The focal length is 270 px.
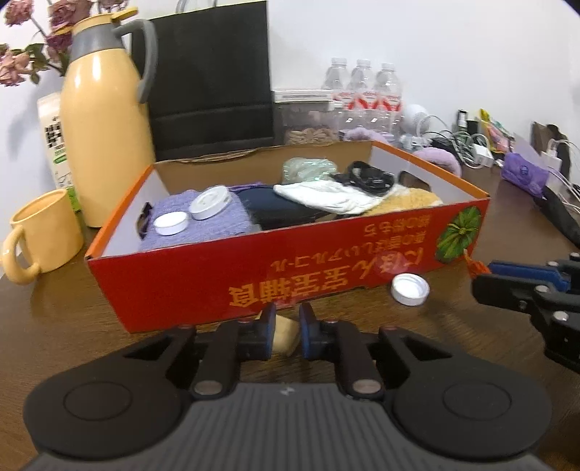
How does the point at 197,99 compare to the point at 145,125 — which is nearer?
the point at 145,125

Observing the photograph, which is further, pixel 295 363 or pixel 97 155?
pixel 97 155

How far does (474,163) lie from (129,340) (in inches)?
30.46

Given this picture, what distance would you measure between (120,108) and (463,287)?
1.415 feet

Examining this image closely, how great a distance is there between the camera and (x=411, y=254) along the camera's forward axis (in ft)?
0.650

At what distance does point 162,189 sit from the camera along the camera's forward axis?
32.0 cm

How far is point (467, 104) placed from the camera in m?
0.603

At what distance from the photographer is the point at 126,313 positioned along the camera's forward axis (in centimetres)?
15.8

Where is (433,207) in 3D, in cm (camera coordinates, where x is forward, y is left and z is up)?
(17.7, -10.6, 2.5)

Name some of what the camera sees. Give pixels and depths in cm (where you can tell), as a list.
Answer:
- tall yellow jug (105, 126): 26.3 cm
- red cardboard box (290, 279): 17.6 cm
- purple knit cloth (217, 225): 20.4 cm
- white cap (409, 288): 19.2 cm
- yellow mug (39, 238)
- yellow fuzzy cloth (409, 201)

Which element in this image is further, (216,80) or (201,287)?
(216,80)

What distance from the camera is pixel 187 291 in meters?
0.160

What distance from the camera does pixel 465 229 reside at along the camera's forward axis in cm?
20.2

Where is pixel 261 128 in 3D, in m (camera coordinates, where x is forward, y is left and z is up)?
(0.447, 0.047, 0.200)

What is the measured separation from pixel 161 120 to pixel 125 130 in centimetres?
14.0

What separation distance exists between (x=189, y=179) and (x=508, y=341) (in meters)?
0.391

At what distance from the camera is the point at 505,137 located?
0.603 metres

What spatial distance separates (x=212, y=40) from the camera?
353 mm
